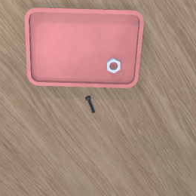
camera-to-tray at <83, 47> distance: 0.345 meters
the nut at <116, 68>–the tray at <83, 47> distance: 0.049 meters
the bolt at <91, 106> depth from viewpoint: 0.372 meters
